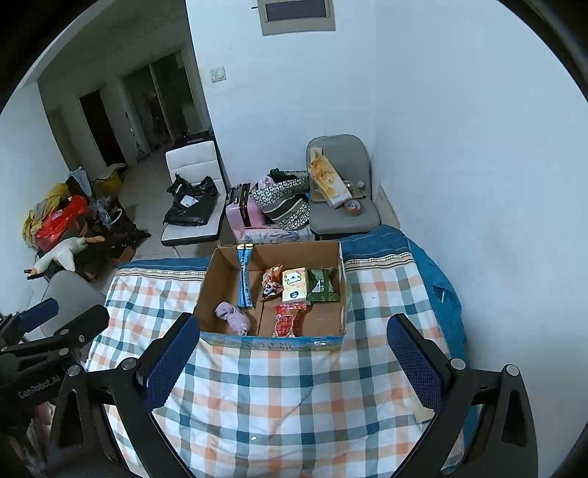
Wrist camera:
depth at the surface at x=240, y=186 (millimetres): 1437
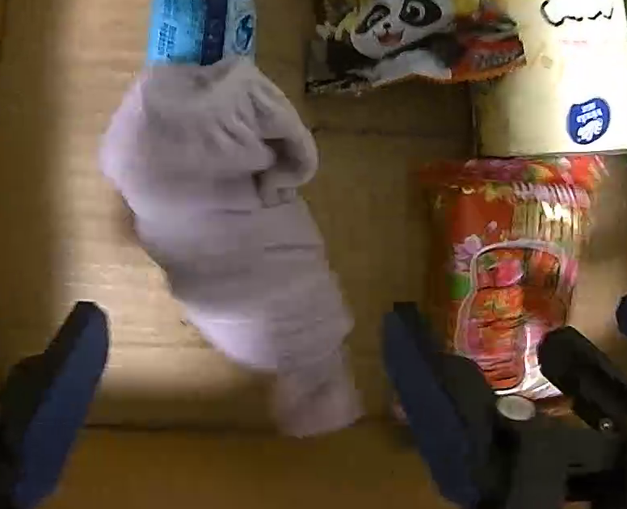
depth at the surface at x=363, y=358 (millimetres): 195
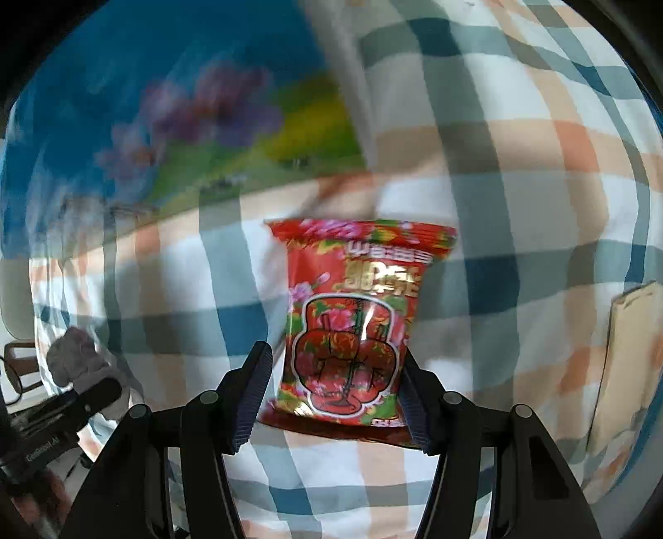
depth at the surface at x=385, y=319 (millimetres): 95
